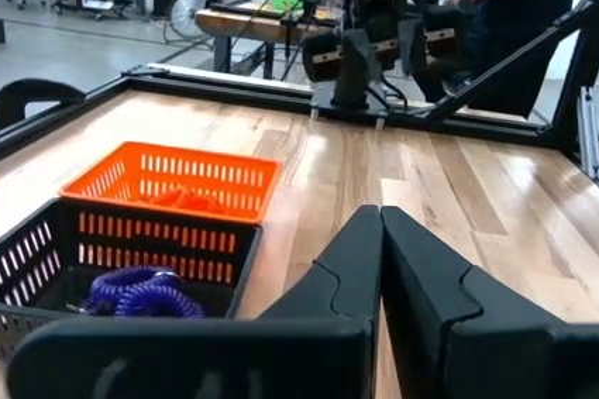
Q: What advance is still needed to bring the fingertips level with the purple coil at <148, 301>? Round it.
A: 14 centimetres from the fingertips.
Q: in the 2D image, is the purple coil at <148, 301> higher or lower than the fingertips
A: In the 2D image, the purple coil at <148, 301> appears lower than the fingertips.
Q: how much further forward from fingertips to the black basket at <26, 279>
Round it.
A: About 16 centimetres.
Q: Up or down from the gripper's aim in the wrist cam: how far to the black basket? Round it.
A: You need 13 centimetres down.
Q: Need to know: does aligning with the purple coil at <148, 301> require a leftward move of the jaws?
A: yep
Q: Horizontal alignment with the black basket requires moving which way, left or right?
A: Hmm, left.
